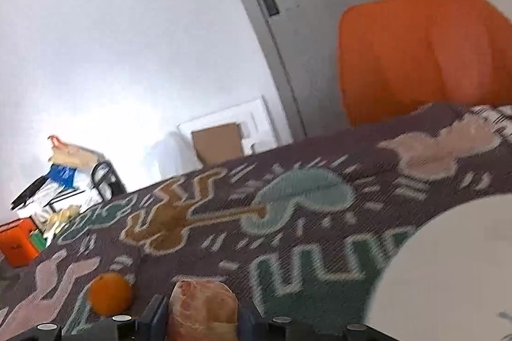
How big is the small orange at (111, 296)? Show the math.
Physical span ~ 4.0 cm
Endpoints: (94, 279), (125, 310)
Span in pixels = sqrt((125 - 94)**2 + (310 - 279)**2) = 44 px
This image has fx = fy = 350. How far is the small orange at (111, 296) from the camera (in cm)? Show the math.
Depth = focal length * physical span / span in pixels = 350 * 4.0 / 44 = 31.8 cm
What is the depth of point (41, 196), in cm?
191.6
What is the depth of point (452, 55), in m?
0.51
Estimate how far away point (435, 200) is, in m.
0.25
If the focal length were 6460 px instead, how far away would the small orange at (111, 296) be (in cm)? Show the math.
Depth = focal length * physical span / span in pixels = 6460 * 4.0 / 44 = 587.3 cm
